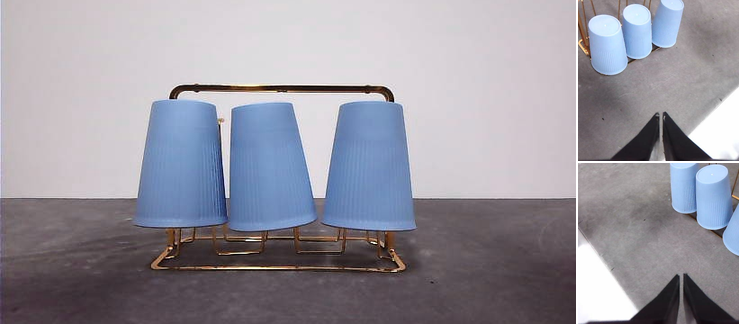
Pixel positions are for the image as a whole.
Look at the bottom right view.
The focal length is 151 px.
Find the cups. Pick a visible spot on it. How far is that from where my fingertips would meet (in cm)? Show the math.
Where the fingertips would meet: at (681, 279), depth ≈ 12.3 cm
Cups: at (713, 196), depth ≈ 27.2 cm
Ahead = object depth - fingertip depth = 27.2 - 12.3 = 14.9 cm
Right of the fingertips ≈ 5.8 cm
Down from the fingertips ≈ -11.4 cm
Straight-line distance = sqrt(ahead^2 + right^2 + down^2) = sqrt(14.9^2 + 5.8^2 + (-11.4)^2) = 19.6 cm
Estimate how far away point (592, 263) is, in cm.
38.9
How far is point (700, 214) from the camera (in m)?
0.318
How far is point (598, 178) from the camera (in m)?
0.581
